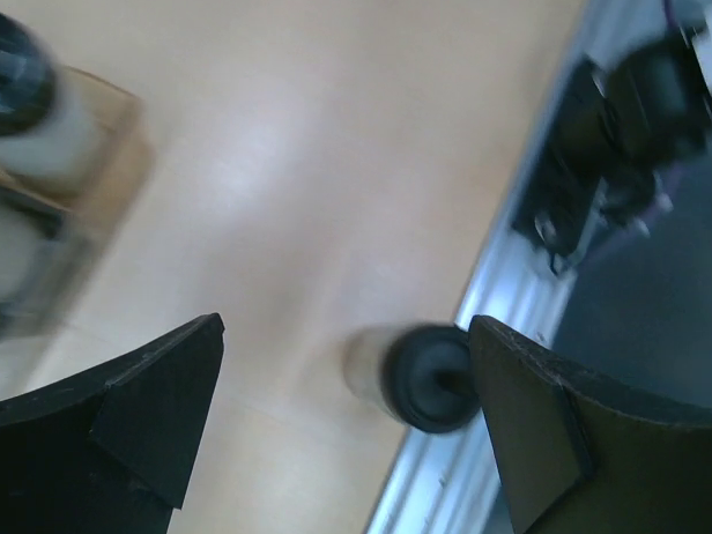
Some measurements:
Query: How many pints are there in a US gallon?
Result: Eight pints
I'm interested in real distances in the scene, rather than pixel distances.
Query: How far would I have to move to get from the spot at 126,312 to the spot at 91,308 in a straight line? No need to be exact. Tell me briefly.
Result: Straight line: 2cm.
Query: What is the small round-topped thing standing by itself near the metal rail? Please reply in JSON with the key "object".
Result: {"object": "a jar with a black lid"}
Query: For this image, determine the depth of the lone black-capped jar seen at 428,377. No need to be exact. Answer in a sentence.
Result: That's 25cm.
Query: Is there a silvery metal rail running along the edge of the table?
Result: Yes, a silvery metal rail runs along the table's edge.
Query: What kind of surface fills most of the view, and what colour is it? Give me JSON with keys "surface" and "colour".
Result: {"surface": "smooth tabletop", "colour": "light beige"}
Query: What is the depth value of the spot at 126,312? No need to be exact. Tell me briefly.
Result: Approximately 31cm.
